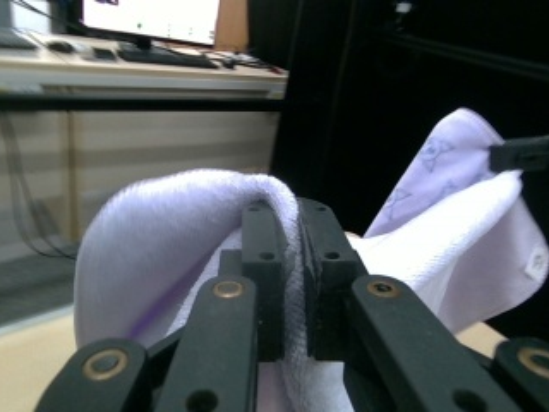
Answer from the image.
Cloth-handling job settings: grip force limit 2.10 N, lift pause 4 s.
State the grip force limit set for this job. The grip force limit is 2.10 N.
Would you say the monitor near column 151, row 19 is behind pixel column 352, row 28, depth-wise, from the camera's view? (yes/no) yes
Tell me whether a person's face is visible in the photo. No, there is no person's face in view.
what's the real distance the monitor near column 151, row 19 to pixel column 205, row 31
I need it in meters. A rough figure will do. About 0.3 metres, straight-line.
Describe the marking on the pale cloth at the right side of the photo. It has bluish star-shaped outlines on a pale lavender background.
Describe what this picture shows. A black gripper pinches a pale lavender cloth in the foreground, with another dark gripping part holding the cloth at the right and a desk with a monitor and keyboard in the background.
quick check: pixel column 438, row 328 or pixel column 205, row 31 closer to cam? Pixel column 438, row 328 is closer to the camera.
